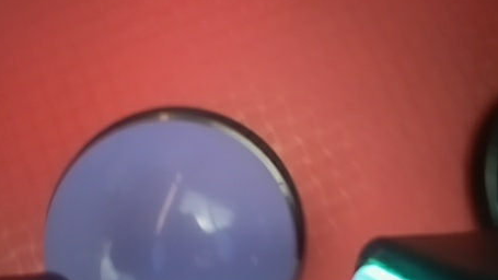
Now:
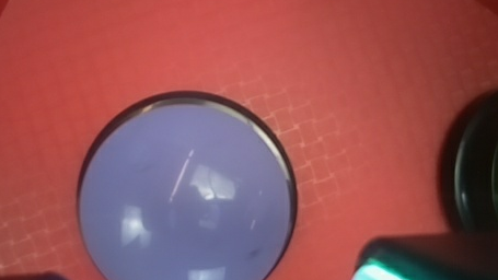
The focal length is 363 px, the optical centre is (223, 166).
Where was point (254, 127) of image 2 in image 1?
[247, 143]
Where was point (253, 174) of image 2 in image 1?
[250, 198]
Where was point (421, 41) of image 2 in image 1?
[433, 35]
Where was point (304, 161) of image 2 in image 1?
[311, 180]
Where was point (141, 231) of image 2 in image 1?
[122, 274]
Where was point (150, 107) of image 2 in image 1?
[125, 126]
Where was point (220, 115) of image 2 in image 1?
[207, 131]
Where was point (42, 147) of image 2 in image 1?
[12, 180]
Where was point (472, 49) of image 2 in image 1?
[489, 41]
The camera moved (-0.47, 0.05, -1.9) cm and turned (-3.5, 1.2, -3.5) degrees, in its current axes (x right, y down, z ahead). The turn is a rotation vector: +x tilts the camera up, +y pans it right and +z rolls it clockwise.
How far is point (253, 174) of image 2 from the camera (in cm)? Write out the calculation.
Same point in image 1: (250, 198)
Lens distortion: small
With the camera's turn undone = (250, 198) rotated by (3.5, -1.2, 3.5) degrees = (241, 177)
Shift in x = 241 - 253 = -12 px
Pixels from centre = 241 - 223 = 18 px
Depth = (focal length × move right - pixels from centre × move ahead) / shift = (363 × (-0.47) - 18 × (-1.9)) / (-12) = (-170.61 - (-34.2)) / (-12) = -136.41 / (-12) = 11.4 cm
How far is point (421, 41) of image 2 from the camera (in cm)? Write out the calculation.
Same point in image 1: (433, 35)
Lens distortion: too large to triangulate
Depth by eye ≈ 15.4 cm
